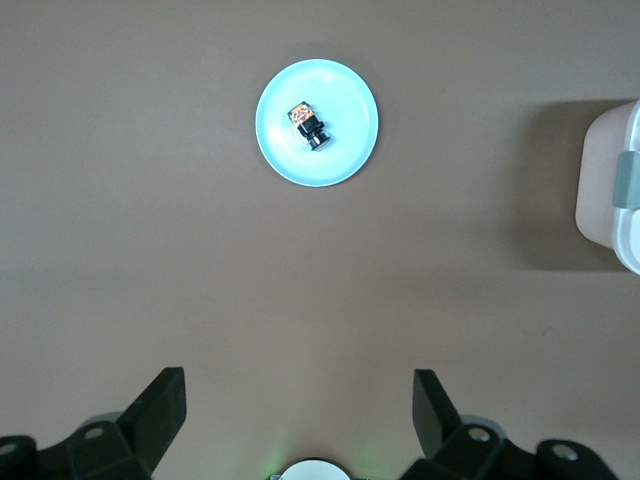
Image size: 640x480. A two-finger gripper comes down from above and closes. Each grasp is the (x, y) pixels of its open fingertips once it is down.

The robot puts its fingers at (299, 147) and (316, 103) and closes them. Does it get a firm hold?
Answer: Yes

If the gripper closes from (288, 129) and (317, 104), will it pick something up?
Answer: Yes

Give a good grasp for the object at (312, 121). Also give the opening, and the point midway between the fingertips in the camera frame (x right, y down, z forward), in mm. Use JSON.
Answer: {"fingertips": [[293, 138], [326, 113]], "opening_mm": 64, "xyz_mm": [-21, -182, 595]}

